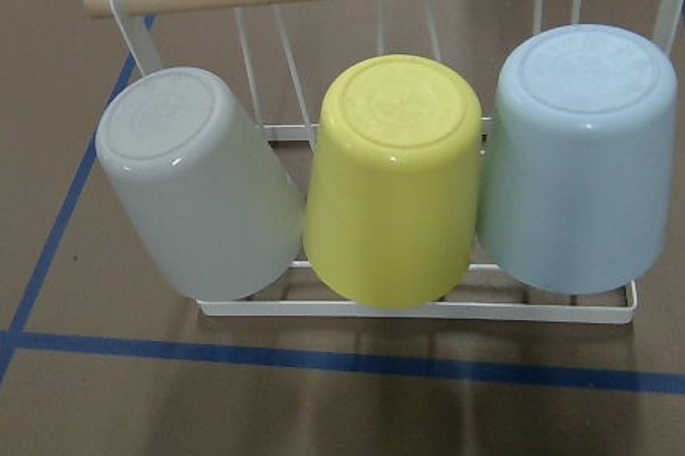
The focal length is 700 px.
The white cup at (211, 201) is roughly 6 cm across.
In this image, the depth of the white cup at (211, 201) is roughly 26 cm.
The longest measurement of the pale blue cup at (577, 171) is around 11 cm.
